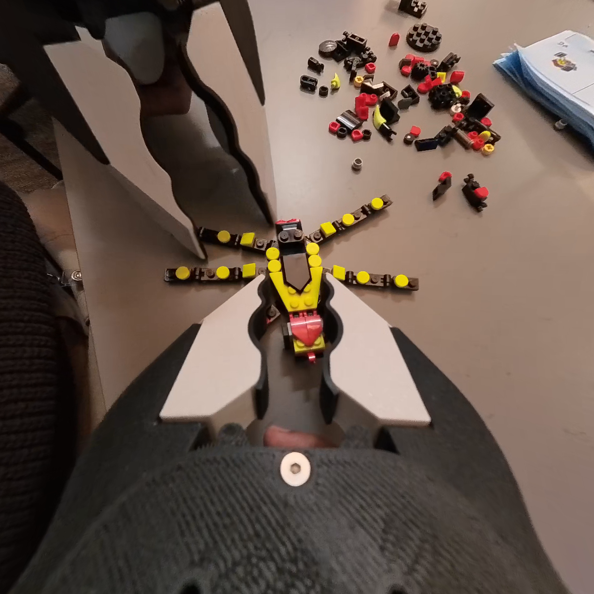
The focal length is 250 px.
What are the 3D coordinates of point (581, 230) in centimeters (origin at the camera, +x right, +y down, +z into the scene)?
(21.2, -4.9, 18.6)

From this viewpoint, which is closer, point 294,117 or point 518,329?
point 518,329

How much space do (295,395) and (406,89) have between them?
0.262 meters

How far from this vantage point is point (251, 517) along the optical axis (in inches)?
1.72

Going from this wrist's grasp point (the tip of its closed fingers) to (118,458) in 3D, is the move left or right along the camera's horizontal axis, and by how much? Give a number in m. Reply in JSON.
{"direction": "left", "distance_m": 0.039}

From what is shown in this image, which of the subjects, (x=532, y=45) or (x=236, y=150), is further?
(x=532, y=45)

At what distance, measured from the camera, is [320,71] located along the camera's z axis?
21.6cm

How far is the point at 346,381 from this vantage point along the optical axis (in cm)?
7.2

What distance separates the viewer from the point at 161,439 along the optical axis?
0.058 metres

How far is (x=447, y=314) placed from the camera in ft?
0.535

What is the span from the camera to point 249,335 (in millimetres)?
89

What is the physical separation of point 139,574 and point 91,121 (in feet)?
0.494

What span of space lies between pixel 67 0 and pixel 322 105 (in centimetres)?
16.2

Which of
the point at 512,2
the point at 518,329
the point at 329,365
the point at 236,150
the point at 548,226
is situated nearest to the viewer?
the point at 329,365

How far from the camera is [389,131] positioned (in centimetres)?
19.7

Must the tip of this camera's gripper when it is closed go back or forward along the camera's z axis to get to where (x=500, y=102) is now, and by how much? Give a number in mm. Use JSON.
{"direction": "forward", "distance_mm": 66}

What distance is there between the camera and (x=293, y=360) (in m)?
0.150

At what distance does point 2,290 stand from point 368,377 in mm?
184

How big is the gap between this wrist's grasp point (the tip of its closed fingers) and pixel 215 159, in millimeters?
113

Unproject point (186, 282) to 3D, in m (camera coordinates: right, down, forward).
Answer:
(-0.071, -0.009, 0.160)

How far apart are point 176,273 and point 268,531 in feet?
0.469

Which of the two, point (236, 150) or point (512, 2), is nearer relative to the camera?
point (236, 150)

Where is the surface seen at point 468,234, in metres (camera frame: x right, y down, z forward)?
(0.125, -0.045, 0.181)

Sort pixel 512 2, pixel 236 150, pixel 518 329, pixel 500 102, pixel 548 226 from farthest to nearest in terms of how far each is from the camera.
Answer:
1. pixel 512 2
2. pixel 500 102
3. pixel 548 226
4. pixel 518 329
5. pixel 236 150

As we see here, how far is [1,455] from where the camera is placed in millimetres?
113

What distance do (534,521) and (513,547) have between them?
0.484ft

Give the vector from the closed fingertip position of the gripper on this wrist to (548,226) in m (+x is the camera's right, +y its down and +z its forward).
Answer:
(0.187, -0.038, 0.033)
